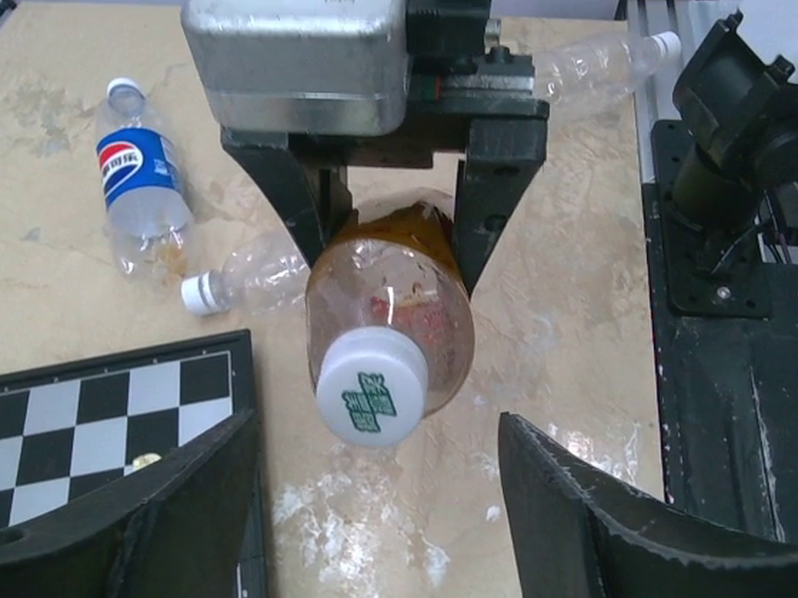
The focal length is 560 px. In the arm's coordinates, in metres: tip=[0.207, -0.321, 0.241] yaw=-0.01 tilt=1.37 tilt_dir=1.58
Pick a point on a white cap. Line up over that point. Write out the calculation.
White cap: pixel (371, 388)
Spot straight below the gripper: (376, 428)
Error right in the image ~ 0.000 m
Error up in the image ~ 0.008 m
Image right, in the arm's axes = (cos(yaw), sin(yaw)) = (cos(-0.01), sin(-0.01)) = (1.000, -0.010)
Image up, in the arm's axes = (-sin(yaw), cos(yaw)) = (0.010, 1.000)
Move = error right * image right + error up * image up = 0.000 * (1.000, -0.010) + 0.008 * (0.010, 1.000) = (0.000, 0.008) m
Target = tip + move = (0.207, -0.321) + (0.000, 0.008) = (0.207, -0.313) m
Distance to move = sqrt(0.000**2 + 0.008**2) = 0.008 m
Lined up before moving (within 0.02 m)? 0.008 < 0.02, so yes
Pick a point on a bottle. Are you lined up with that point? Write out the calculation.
Bottle: pixel (149, 217)
Spot straight below the gripper: (376, 428)
Error right in the image ~ -0.205 m
Error up in the image ~ 0.241 m
Image right, in the arm's axes = (cos(yaw), sin(yaw)) = (cos(-0.01), sin(-0.01)) = (1.000, -0.010)
Image up, in the arm's axes = (-sin(yaw), cos(yaw)) = (0.010, 1.000)
Move = error right * image right + error up * image up = -0.205 * (1.000, -0.010) + 0.241 * (0.010, 1.000) = (-0.203, 0.243) m
Target = tip + move = (0.207, -0.321) + (-0.203, 0.243) = (0.004, -0.078) m
Distance to move = sqrt((-0.203)**2 + 0.243**2) = 0.317 m
Lined up (within 0.02 m)? 0.317 >= 0.02, so no
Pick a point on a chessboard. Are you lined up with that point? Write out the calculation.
Chessboard: pixel (34, 438)
Spot straight below the gripper: (376, 428)
Error right in the image ~ -0.259 m
Error up in the image ~ 0.073 m
Image right, in the arm's axes = (cos(yaw), sin(yaw)) = (cos(-0.01), sin(-0.01)) = (1.000, -0.010)
Image up, in the arm's axes = (-sin(yaw), cos(yaw)) = (0.010, 1.000)
Move = error right * image right + error up * image up = -0.259 * (1.000, -0.010) + 0.073 * (0.010, 1.000) = (-0.258, 0.076) m
Target = tip + move = (0.207, -0.321) + (-0.258, 0.076) = (-0.051, -0.245) m
Distance to move = sqrt((-0.258)**2 + 0.076**2) = 0.269 m
Lined up (within 0.02 m)? 0.269 >= 0.02, so no
